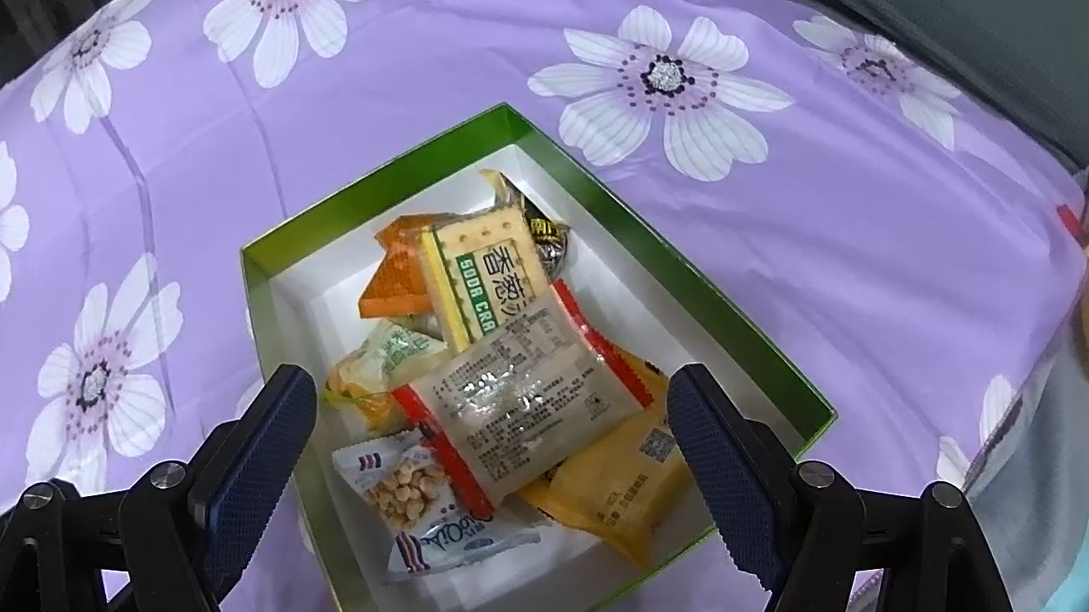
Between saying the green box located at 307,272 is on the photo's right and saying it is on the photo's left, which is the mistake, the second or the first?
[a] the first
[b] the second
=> [a]
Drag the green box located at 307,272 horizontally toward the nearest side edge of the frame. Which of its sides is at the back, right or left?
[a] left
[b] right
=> [b]
